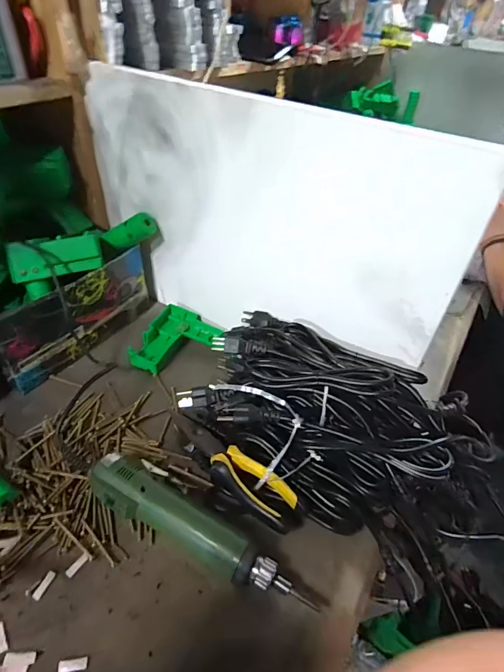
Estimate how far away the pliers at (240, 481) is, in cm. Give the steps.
Edges: (179, 430), (304, 518)
Physical size across the view ~ 16.5 cm
Apparent size = sqrt((304 - 179)**2 + (518 - 430)**2) = 153 px
Focal length ~ 390 px
Depth = focal length * physical size / apparent size = 390 * 16.5 / 153 = 42.1 cm
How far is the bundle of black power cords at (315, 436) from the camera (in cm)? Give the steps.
Edges: (176, 394), (474, 515)
Physical size across the view ~ 36.2 cm
Apparent size = sqrt((474 - 176)**2 + (515 - 394)**2) = 322 px
Depth = focal length * physical size / apparent size = 390 * 36.2 / 322 = 43.8 cm
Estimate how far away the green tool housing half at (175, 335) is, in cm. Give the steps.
Edges: (196, 313), (149, 372)
Physical size across the view ~ 11.4 cm
Apparent size = sqrt((196 - 149)**2 + (372 - 313)**2) = 75 px
Depth = focal length * physical size / apparent size = 390 * 11.4 / 75 = 59.3 cm
